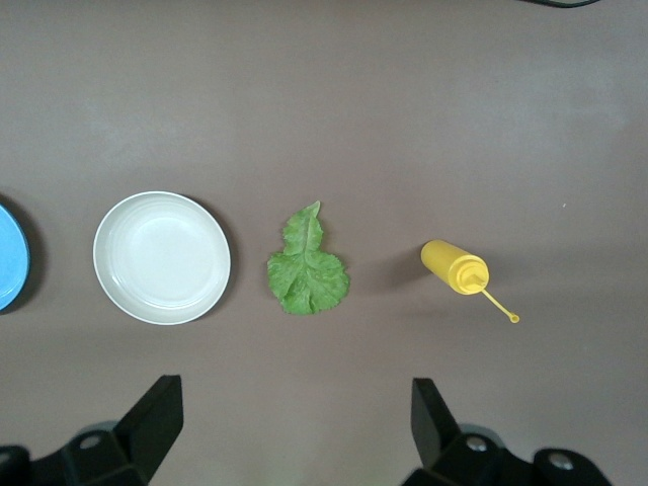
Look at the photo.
Based on this photo, what's the distance between the point at [116, 350] and the point at [613, 408]?
A) 265 centimetres
B) 81 centimetres
C) 146 centimetres
D) 480 centimetres
B) 81 centimetres
What's the range from the camera to the point at [613, 408]?
A) 285 centimetres
B) 64 centimetres
C) 135 centimetres
D) 30 centimetres
B) 64 centimetres
Of the point at [461, 395] and the point at [302, 83], which one is farther from the camera?
A) the point at [302, 83]
B) the point at [461, 395]
B) the point at [461, 395]
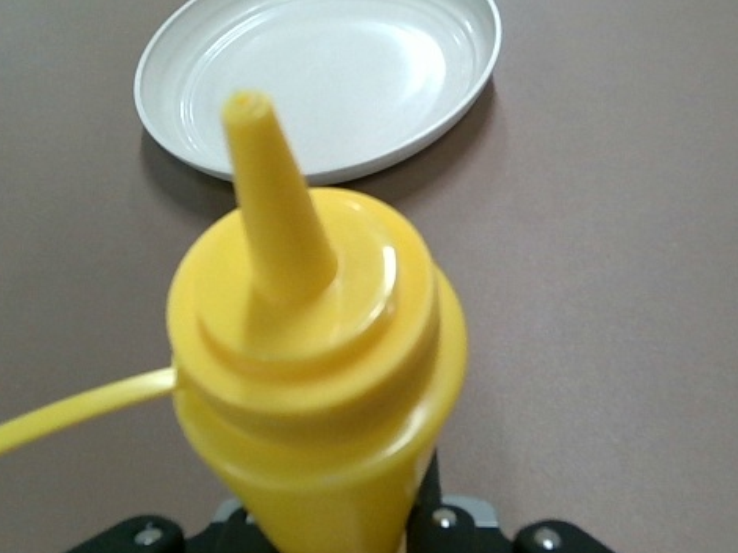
Based on this photo, what's the distance between the point at [21, 258] and the point at [208, 167]?
A) 7 centimetres
B) 11 centimetres
C) 5 centimetres
B) 11 centimetres
What's the range from the camera to the point at [84, 503]?
A) 23 centimetres
B) 16 centimetres
C) 47 centimetres
D) 33 centimetres
A) 23 centimetres
Of the point at [71, 5] and the point at [21, 258], which one is farther from the camera?
A) the point at [71, 5]
B) the point at [21, 258]
A) the point at [71, 5]
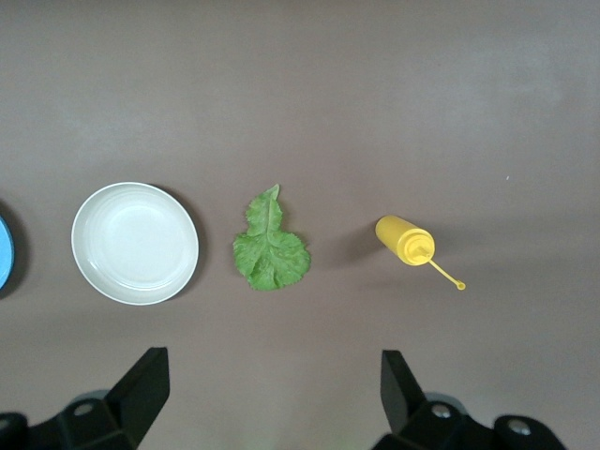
Based on this photo, what's the distance between the point at [249, 139] and the point at [88, 42]?
A) 28 centimetres
B) 40 centimetres
A) 28 centimetres
What's the range from the camera to the point at [249, 139]?
A) 102 centimetres
B) 56 centimetres
C) 186 centimetres
B) 56 centimetres
